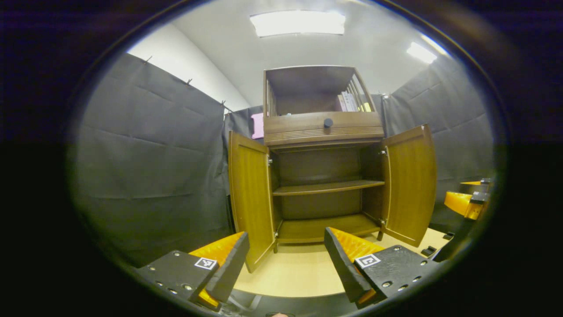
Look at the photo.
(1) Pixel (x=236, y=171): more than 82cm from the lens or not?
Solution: nope
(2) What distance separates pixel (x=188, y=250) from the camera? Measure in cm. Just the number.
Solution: 69.6
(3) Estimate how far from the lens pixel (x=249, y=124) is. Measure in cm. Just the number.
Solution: 145.0
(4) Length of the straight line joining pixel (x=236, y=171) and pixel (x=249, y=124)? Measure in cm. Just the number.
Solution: 114.9
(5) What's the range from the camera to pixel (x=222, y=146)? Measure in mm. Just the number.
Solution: 1398
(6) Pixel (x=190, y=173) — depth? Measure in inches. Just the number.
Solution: 37.9
